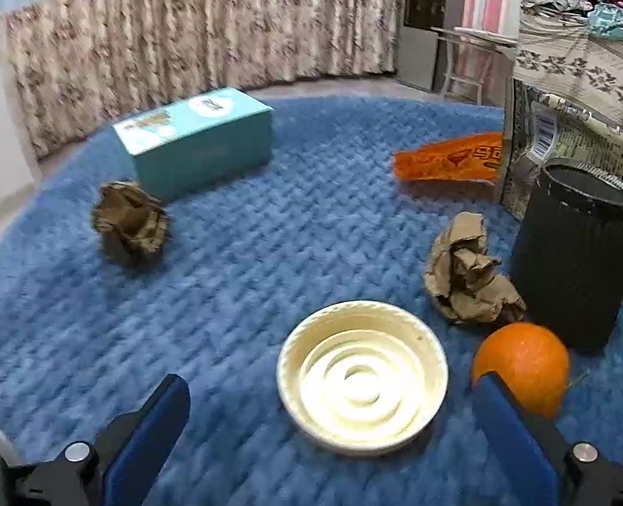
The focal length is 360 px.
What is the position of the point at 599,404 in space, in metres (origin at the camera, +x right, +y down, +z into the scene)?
(0.133, 0.068, 0.117)

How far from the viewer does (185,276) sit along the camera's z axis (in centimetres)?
18.6

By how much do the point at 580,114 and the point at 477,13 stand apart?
9.490ft

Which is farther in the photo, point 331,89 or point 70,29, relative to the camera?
point 331,89

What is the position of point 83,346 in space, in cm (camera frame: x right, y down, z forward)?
(-11.2, 4.3, 14.7)

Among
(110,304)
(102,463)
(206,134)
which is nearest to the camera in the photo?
(102,463)

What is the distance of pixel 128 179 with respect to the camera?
268 mm

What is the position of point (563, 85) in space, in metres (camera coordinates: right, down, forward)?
(1.380, -0.976, 1.502)

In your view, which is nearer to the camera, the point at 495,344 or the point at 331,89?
the point at 495,344

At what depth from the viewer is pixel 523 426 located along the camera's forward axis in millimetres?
72

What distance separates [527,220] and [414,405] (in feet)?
0.353

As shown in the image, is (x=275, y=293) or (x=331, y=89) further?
(x=331, y=89)

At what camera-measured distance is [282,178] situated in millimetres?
260

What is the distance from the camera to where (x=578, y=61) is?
1.354 m

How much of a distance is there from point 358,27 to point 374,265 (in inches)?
112.37

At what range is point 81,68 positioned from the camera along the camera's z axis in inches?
61.47

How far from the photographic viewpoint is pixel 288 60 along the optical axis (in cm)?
236.6

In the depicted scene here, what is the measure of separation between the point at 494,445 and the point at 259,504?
0.258 feet

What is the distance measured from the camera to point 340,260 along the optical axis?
0.638ft

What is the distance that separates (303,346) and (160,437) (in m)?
0.067

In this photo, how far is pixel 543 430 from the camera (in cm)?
6.8

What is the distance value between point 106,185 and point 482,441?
0.215m

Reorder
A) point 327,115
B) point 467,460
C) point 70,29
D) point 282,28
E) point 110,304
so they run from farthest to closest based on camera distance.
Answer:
point 282,28 > point 70,29 > point 327,115 > point 110,304 > point 467,460
